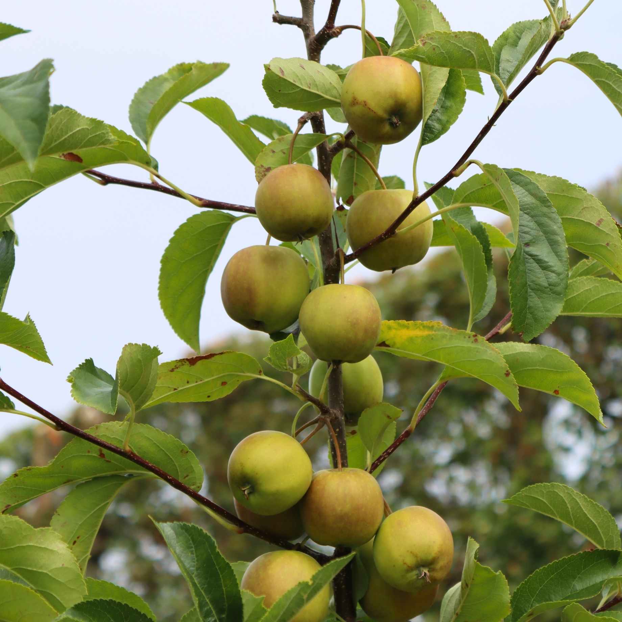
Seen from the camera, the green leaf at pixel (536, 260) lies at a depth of 26.6 in.
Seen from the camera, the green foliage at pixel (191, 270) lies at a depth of 32.7 in.
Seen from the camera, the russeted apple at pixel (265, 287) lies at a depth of 29.1 in.
